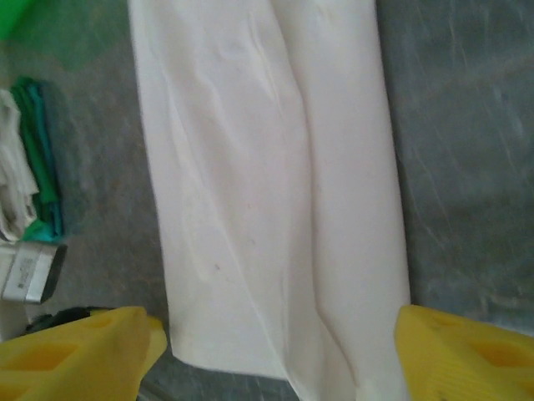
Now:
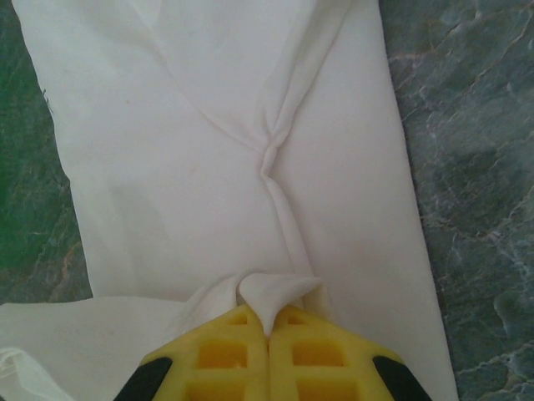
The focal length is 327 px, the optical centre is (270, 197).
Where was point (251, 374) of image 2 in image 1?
on the gripper
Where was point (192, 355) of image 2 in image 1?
on the gripper
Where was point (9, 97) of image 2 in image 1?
out of view
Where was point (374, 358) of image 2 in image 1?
on the gripper
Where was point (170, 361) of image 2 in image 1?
on the gripper
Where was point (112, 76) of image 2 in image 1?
out of view
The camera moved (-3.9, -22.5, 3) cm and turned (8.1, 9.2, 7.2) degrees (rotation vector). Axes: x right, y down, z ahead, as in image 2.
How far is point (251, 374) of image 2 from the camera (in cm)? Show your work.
Match in image 1: it moves with the camera, so can't triangulate
Depth by eye: about 5.9 cm
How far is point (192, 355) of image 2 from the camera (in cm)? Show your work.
Match in image 1: it moves with the camera, so can't triangulate
Depth by eye: about 6.5 cm
